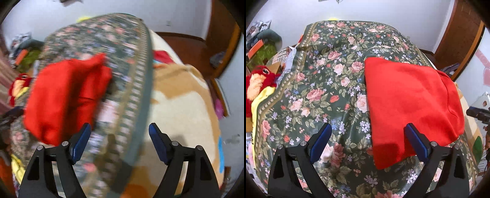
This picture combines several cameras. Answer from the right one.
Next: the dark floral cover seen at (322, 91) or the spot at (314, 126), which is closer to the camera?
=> The spot at (314, 126).
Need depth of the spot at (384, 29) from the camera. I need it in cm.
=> 45.3 centimeters.
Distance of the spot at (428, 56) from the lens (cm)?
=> 153.4 centimeters.
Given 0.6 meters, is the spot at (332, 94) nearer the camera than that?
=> Yes.
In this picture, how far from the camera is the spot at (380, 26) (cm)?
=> 48.5 centimeters.
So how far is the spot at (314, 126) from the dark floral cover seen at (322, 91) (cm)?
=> 11.9 centimeters.
